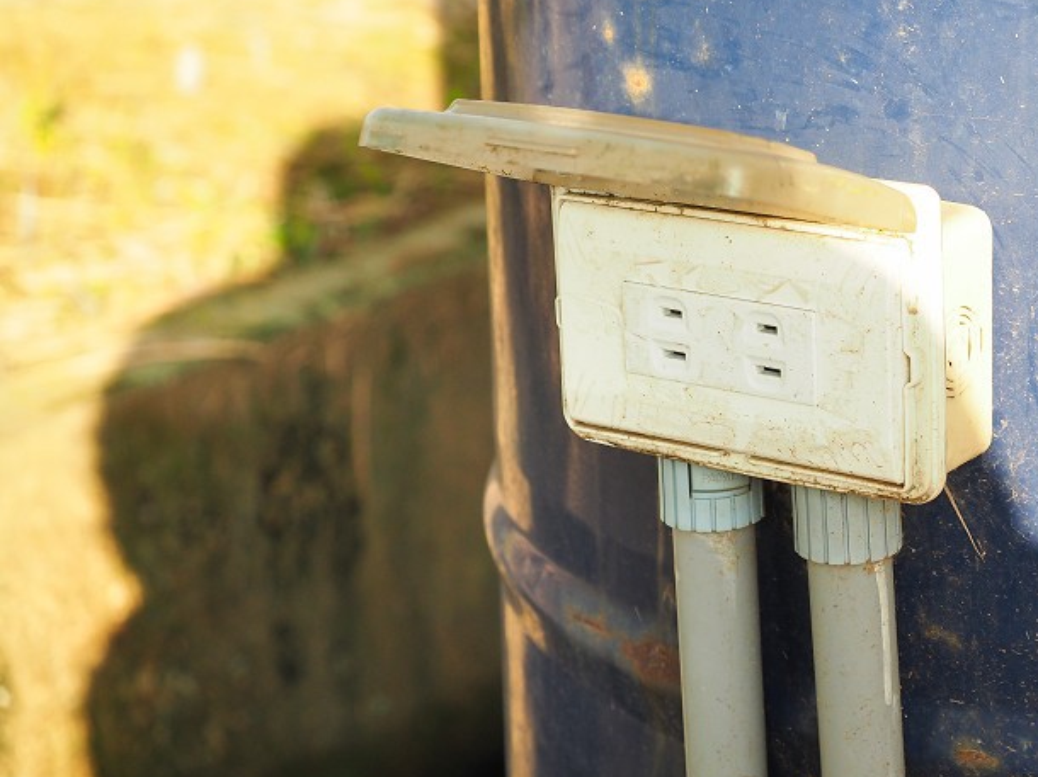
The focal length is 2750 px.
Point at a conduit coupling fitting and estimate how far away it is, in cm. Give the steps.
Position in the image: (844, 527)
Edges: (795, 521), (902, 536)
Span in pixels = √((902 - 795)² + (536 - 521)²) = 108 px
True span ≈ 3.6 cm
Distance from the camera = focal length · true span / span in pixels = 2750 · 3.6 / 108 = 91.7 cm
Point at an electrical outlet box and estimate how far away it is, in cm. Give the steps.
Position in the image: (747, 296)
Edges: (375, 113), (987, 419)
Span in pixels = √((987 - 375)² + (419 - 113)²) = 684 px
True span ≈ 21.7 cm
Distance from the camera = focal length · true span / span in pixels = 2750 · 21.7 / 684 = 87.2 cm
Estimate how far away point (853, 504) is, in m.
0.898
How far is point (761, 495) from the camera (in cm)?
93.1
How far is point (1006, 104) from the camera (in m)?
0.878
